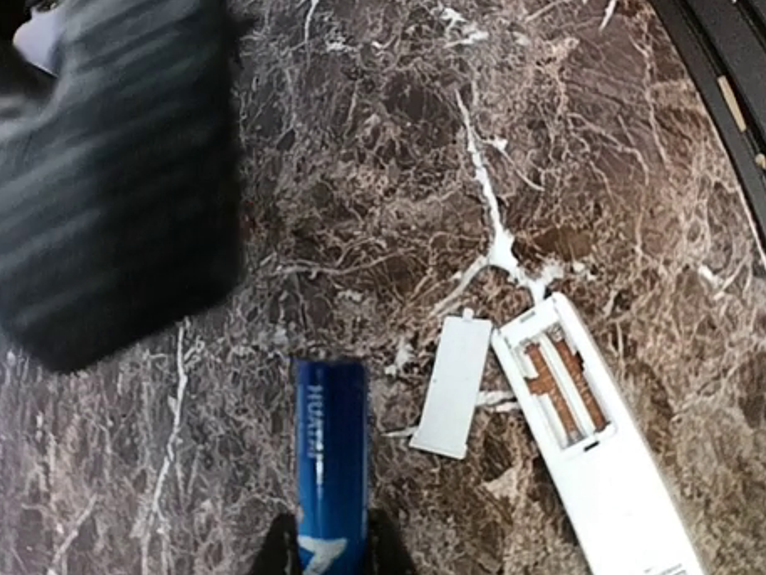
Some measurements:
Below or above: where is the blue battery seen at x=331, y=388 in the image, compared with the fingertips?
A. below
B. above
B.
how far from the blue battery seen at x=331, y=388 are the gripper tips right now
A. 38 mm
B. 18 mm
A.
